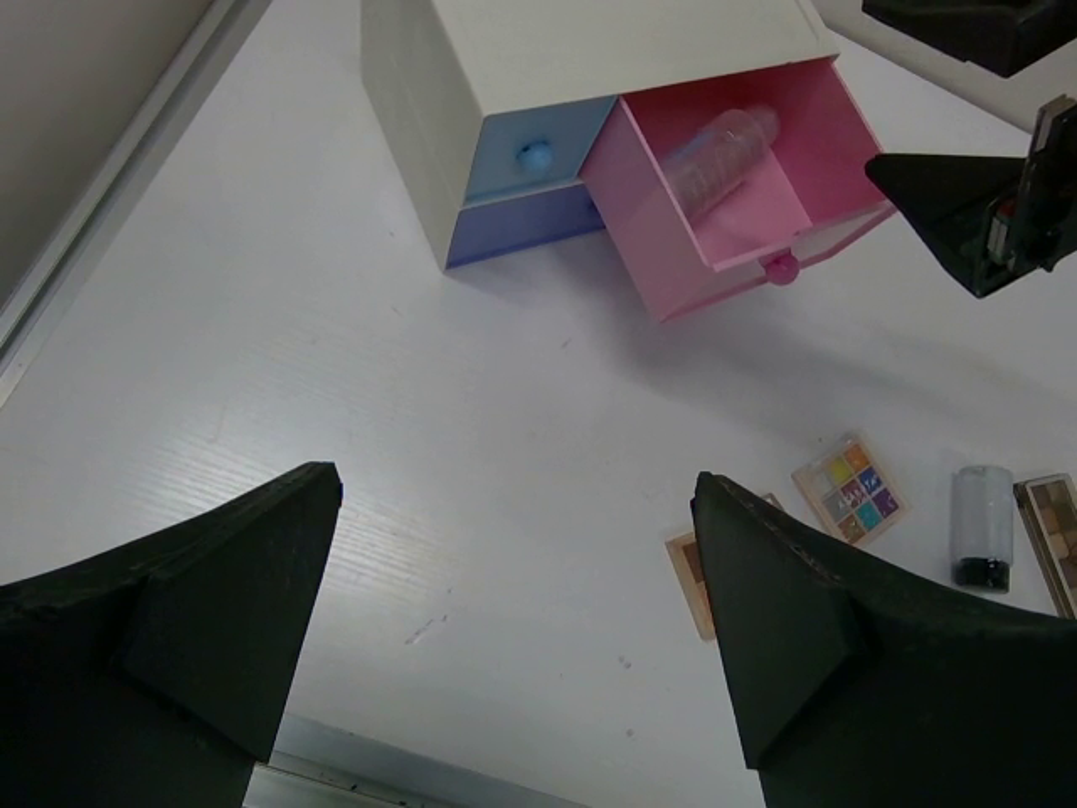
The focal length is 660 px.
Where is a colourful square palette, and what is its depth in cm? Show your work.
Position in the image: (848, 490)
Endpoints: (824, 455), (877, 534)
Size in the image = sqrt((877 - 824)^2 + (534 - 455)^2) = 95 px
True size: about 6.9 cm
Distance from the camera = focal length * true size / size in the image = 660 * 6.9 / 95 = 47.9 cm
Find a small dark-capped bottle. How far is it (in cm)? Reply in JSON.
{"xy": [981, 526], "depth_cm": 48.2}
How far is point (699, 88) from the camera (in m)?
0.427
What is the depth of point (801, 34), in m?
0.375
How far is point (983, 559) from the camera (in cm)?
47.1
